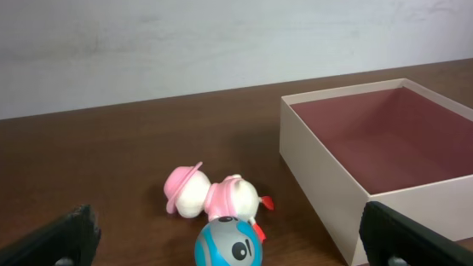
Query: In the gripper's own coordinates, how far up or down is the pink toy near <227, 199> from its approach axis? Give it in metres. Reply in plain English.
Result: For the arm to point straight at the pink toy near <227, 199>, its up/down shift in the gripper's frame is 0.126 metres down.
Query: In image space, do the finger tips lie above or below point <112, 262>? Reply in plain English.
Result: In the camera image, the finger tips are above point <112, 262>.
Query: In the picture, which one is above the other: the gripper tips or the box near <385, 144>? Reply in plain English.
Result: The box near <385, 144> appears above the gripper tips in the picture.
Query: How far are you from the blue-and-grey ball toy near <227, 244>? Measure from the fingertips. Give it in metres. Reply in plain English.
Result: Right now, the blue-and-grey ball toy near <227, 244> is 0.140 metres from the gripper tips.
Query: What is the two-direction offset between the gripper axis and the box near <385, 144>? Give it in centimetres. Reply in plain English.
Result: In the gripper frame, pointing the fingers straight at the box near <385, 144> calls for a shift of 23.0 centimetres to the right and 14.2 centimetres down.
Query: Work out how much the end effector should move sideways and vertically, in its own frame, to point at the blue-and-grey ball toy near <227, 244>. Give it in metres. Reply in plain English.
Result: The in-plane displacement from the gripper axis to the blue-and-grey ball toy near <227, 244> amounts to 0.003 metres to the left and 0.113 metres down.
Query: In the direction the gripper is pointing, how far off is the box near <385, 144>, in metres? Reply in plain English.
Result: Along where the gripper points, the separation between its tips and the box near <385, 144> is 0.284 metres.
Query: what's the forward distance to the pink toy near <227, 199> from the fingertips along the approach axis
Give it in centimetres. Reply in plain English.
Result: The remaining forward travel before the fingers are even with the pink toy near <227, 199> is 14.9 centimetres.
